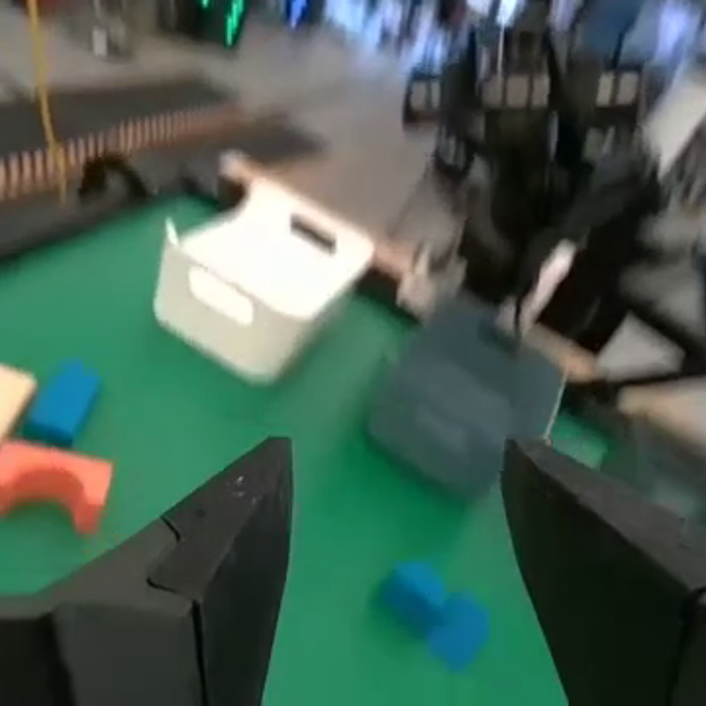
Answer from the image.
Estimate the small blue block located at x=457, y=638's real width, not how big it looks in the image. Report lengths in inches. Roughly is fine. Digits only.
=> 1
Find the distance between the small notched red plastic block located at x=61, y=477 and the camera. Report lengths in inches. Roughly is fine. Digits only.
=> 14
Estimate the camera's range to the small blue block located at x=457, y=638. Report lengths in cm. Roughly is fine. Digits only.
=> 40
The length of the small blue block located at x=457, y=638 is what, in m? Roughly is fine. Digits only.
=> 0.04
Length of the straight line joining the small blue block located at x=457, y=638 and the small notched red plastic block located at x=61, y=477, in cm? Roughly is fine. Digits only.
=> 26
